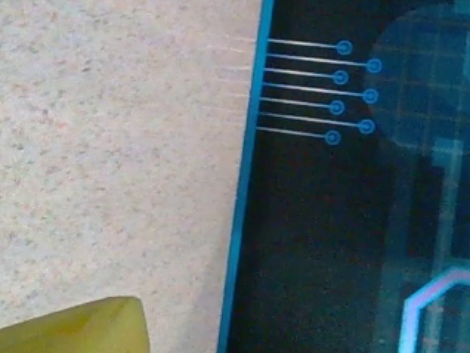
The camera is 205 millimetres above the table.
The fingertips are 191 millimetres off the table.
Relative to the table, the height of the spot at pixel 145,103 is 0 millimetres.
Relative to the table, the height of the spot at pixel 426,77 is 192 millimetres.
